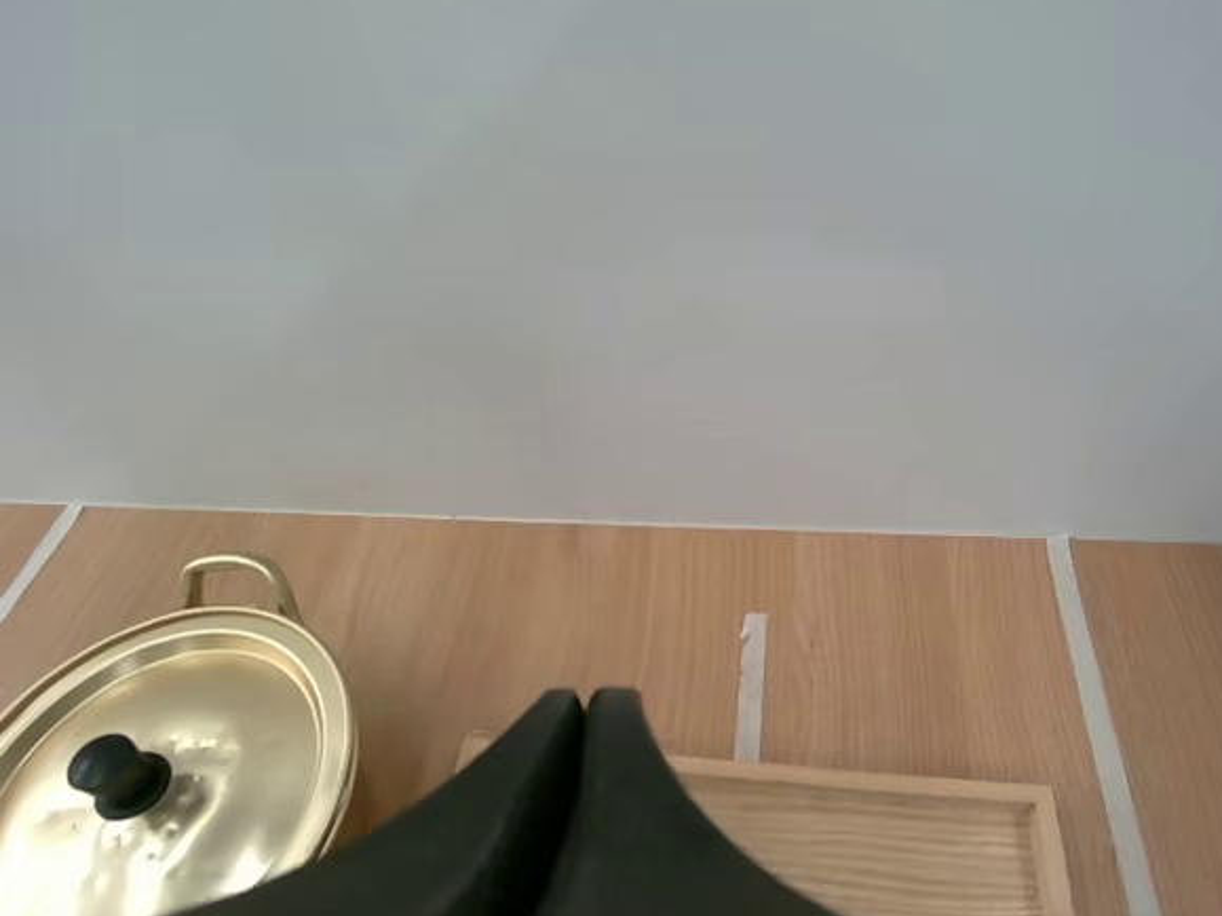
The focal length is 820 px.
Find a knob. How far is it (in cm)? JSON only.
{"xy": [123, 779], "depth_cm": 30.4}
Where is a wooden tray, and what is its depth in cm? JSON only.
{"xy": [944, 866], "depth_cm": 33.8}
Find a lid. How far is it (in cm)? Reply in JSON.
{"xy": [180, 760], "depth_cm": 32.8}
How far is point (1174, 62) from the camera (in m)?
0.263
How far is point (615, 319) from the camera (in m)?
0.370
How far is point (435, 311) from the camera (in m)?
0.378
